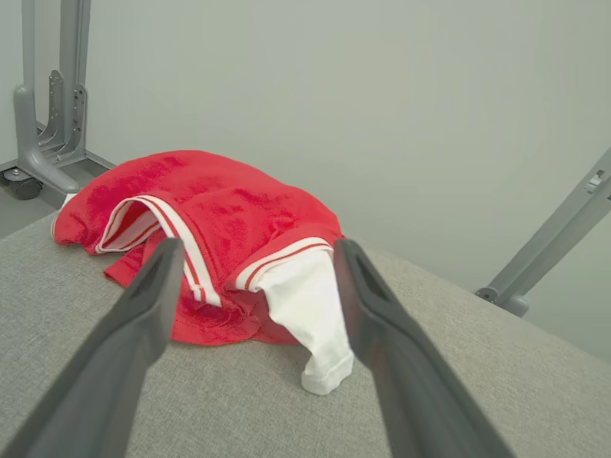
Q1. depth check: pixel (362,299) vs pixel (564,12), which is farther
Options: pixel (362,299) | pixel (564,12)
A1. pixel (564,12)

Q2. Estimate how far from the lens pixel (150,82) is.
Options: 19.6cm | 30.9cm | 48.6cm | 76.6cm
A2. 76.6cm

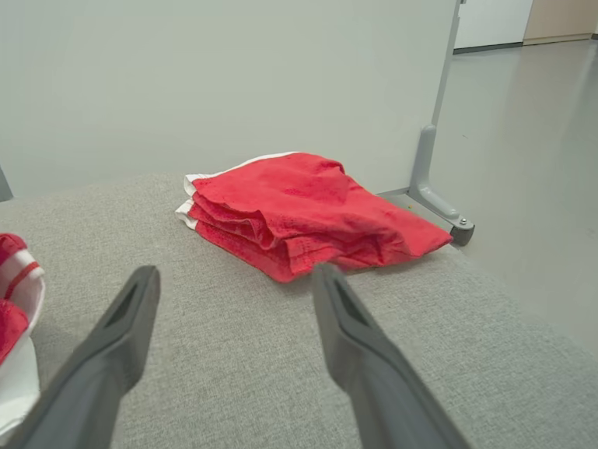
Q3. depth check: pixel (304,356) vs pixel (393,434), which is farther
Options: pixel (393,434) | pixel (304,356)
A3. pixel (304,356)

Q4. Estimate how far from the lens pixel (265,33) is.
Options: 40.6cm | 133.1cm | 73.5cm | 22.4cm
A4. 73.5cm

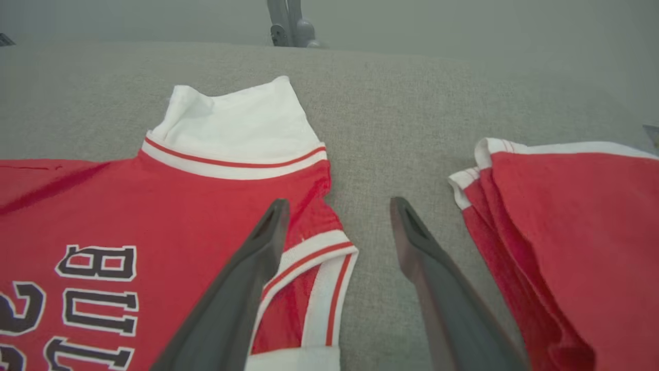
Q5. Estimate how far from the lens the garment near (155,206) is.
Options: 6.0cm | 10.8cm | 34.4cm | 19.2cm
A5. 19.2cm

